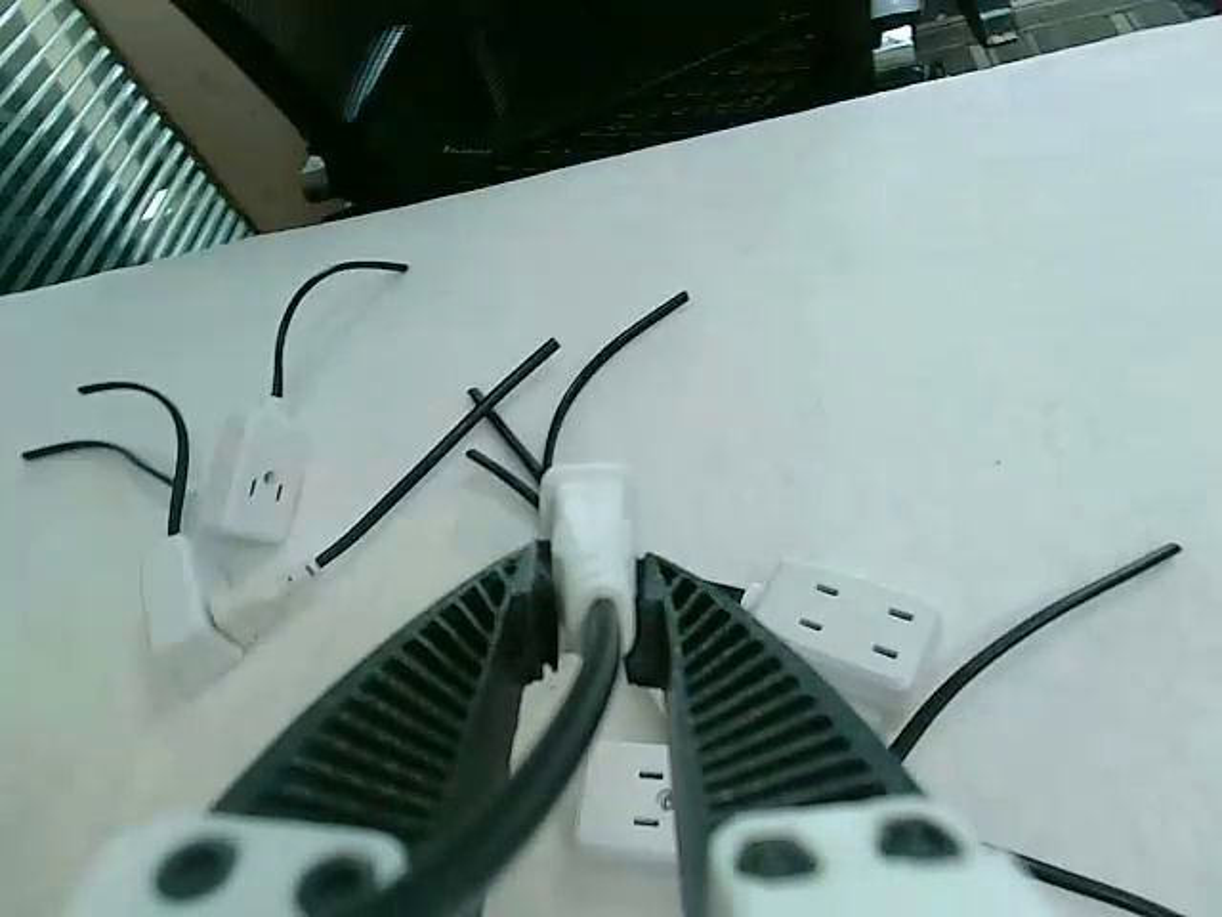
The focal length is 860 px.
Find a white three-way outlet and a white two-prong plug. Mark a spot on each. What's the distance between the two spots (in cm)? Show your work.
White three-way outlet: pixel (844, 619), depth: about 24.2 cm
White two-prong plug: pixel (587, 535), depth: about 13.4 cm
Gap in the image plane: about 7.5 cm
Depth gap = 24.2 - 13.4 = 10.8 cm
Straight-line distance = sqrt(gap in the image plane^2 + depth gap^2) = sqrt(7.5^2 + 10.8^2) = 13.1 cm
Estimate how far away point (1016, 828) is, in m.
0.219
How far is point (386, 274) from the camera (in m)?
0.429
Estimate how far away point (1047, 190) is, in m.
0.345
